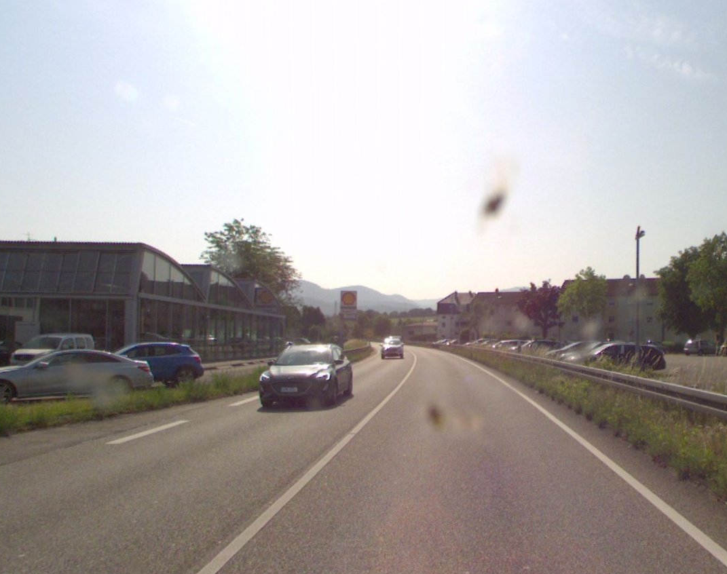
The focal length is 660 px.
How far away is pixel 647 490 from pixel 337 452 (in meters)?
4.43

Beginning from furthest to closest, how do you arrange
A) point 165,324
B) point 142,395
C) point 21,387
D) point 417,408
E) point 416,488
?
point 165,324 → point 21,387 → point 142,395 → point 417,408 → point 416,488

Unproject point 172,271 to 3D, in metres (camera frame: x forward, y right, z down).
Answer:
(42.32, -11.28, -0.77)

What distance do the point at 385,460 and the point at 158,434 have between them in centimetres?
537

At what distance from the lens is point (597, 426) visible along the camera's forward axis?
1058 centimetres

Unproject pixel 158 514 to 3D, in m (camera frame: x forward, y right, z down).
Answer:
(6.25, -1.84, 2.09)

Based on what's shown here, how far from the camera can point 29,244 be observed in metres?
39.1

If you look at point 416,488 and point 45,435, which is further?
point 45,435

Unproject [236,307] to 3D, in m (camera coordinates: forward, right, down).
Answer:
(53.35, -9.51, 1.67)

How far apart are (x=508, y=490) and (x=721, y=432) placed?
2555mm

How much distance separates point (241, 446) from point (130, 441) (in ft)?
8.01

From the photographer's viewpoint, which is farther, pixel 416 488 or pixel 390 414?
pixel 390 414

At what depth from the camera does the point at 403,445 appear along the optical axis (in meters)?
9.60

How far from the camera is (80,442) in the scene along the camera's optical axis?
11745 mm

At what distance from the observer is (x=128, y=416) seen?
51.4 ft

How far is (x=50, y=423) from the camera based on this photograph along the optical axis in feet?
45.1

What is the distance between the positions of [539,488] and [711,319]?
78397mm

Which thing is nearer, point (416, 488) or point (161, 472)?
point (416, 488)

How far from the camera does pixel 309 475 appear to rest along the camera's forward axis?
25.2 ft

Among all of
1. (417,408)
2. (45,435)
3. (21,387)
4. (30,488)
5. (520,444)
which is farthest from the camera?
(21,387)

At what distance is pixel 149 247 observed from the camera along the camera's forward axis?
1532 inches

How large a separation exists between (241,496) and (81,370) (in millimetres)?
13713

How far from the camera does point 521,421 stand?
11766mm
